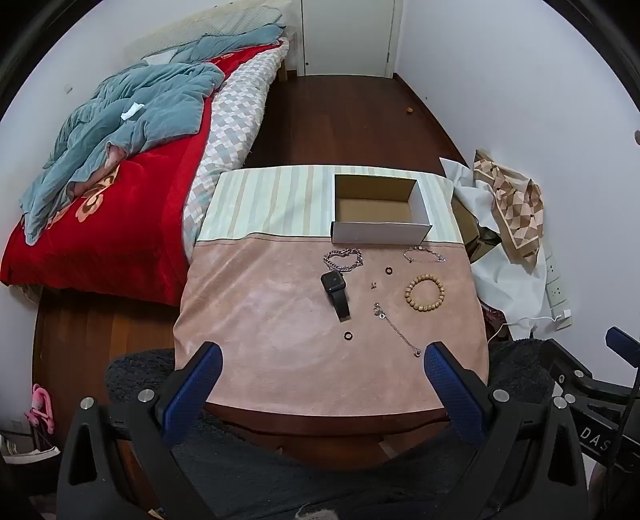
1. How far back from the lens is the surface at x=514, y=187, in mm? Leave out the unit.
728
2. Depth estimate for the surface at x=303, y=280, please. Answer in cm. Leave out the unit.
43.3
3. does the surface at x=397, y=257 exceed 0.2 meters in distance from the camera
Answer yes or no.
Yes
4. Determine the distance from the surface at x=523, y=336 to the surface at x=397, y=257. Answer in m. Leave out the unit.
0.651
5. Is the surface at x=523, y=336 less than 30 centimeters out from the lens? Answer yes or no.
No
